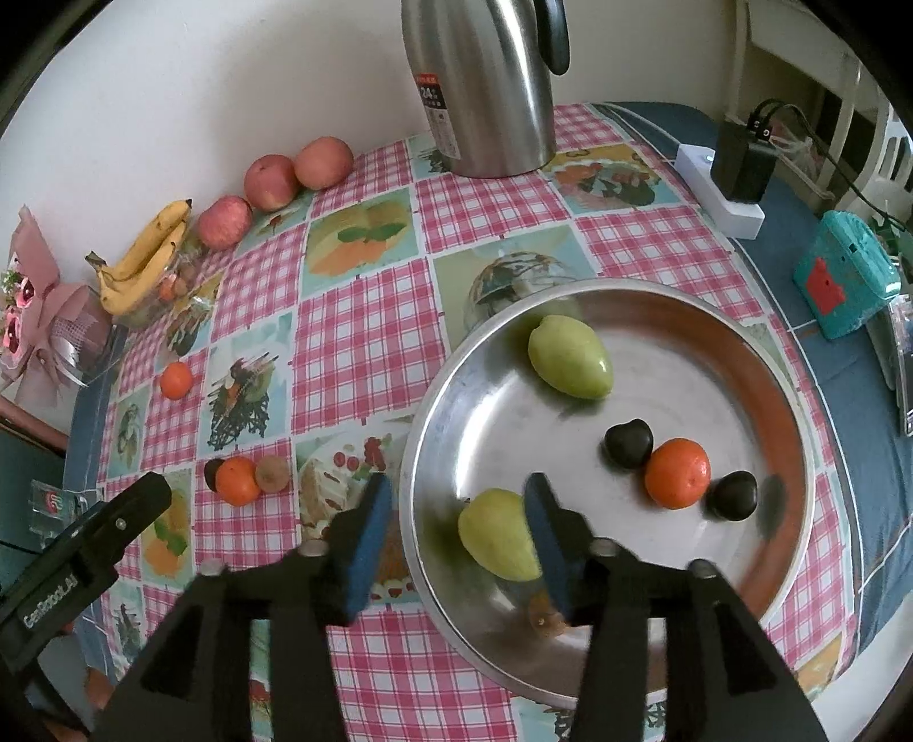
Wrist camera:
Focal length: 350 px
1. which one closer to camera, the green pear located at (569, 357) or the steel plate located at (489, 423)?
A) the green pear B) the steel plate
A) the green pear
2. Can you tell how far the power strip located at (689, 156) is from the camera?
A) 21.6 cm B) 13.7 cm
A) 21.6 cm
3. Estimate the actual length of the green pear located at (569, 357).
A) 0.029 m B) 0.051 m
B) 0.051 m
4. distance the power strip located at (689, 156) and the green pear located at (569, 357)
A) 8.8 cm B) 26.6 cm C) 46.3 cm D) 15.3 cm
B) 26.6 cm
